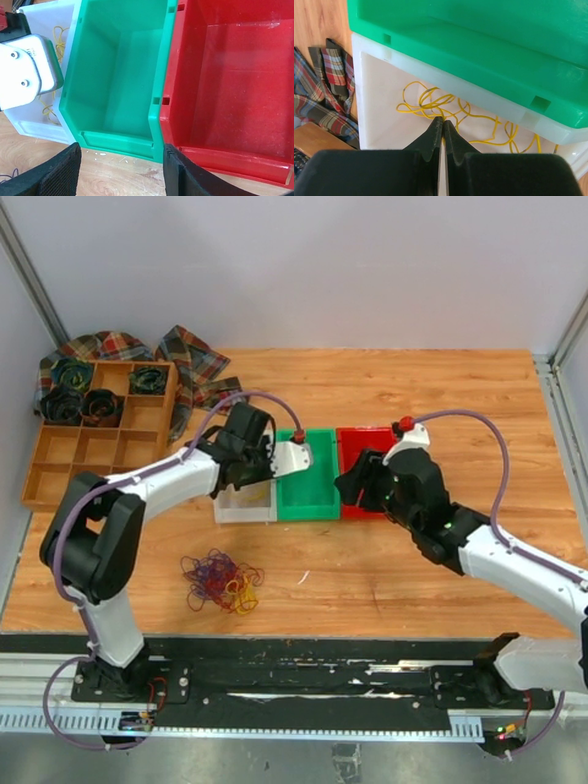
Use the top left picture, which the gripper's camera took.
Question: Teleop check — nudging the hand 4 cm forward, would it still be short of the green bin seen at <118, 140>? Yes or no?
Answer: yes

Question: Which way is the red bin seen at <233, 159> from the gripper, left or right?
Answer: right

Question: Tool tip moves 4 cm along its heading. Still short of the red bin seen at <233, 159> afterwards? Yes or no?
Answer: no

